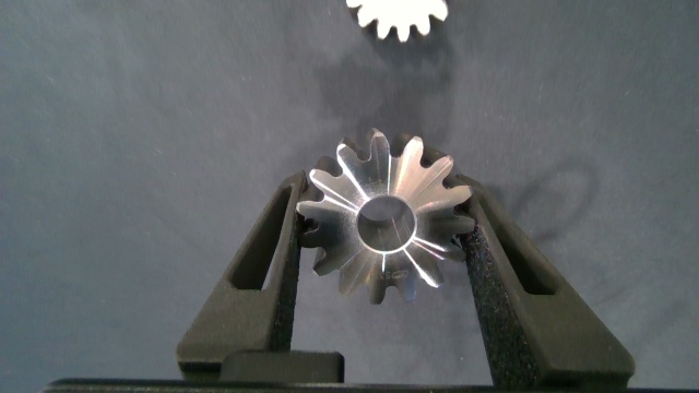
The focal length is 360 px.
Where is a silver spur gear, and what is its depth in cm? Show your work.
Location: (389, 223)
Endpoints: (364, 282), (409, 141)
Size in the image = √((409 − 364)² + (282 − 141)²) = 148 px
Real size ≈ 4.2 cm
Distance from the camera = focal length × real size / size in the image = 360 × 4.2 / 148 = 10.2 cm
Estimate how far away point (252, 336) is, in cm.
6.7
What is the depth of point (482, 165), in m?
0.170
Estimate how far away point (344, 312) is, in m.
0.201
